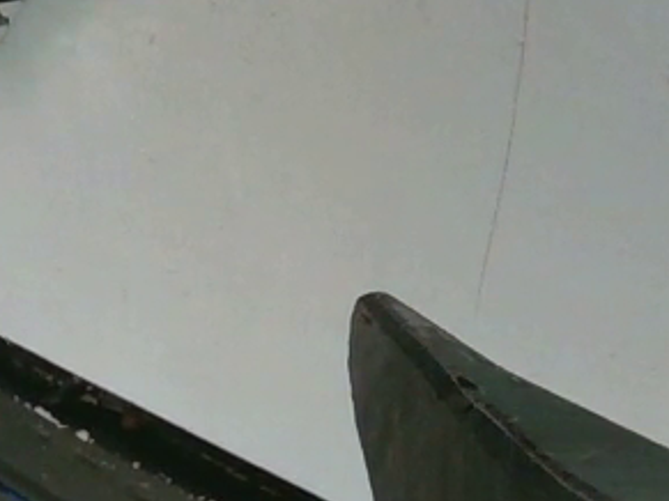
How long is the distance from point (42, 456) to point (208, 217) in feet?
0.581

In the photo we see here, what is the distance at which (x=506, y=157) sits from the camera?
0.978ft

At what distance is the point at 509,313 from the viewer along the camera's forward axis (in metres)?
0.314

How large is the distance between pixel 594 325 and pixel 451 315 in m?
0.043

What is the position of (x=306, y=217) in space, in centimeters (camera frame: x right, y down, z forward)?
(-1.1, -1.1, 34.2)

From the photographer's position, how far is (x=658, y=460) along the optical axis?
9.2 centimetres

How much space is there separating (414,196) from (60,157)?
0.160 meters

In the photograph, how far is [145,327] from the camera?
40.2 centimetres

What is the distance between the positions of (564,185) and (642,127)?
0.026m

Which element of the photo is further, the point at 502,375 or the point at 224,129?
the point at 224,129

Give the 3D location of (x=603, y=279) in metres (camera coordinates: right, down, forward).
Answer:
(0.072, 0.007, 0.295)

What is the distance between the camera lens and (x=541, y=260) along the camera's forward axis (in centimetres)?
30.3

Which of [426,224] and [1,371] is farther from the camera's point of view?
[1,371]

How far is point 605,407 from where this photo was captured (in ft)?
1.008

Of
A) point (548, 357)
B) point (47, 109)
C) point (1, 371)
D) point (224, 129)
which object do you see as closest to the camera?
point (548, 357)

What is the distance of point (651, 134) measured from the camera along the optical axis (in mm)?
275

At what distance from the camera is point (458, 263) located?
0.318 meters

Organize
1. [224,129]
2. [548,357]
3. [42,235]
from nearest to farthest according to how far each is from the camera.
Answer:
[548,357] → [224,129] → [42,235]

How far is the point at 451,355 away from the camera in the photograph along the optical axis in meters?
0.117

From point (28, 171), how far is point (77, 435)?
12.5 centimetres

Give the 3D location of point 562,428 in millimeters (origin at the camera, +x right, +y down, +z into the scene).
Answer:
(20, 16, 97)

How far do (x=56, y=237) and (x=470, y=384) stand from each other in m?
0.337

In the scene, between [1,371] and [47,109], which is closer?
[47,109]
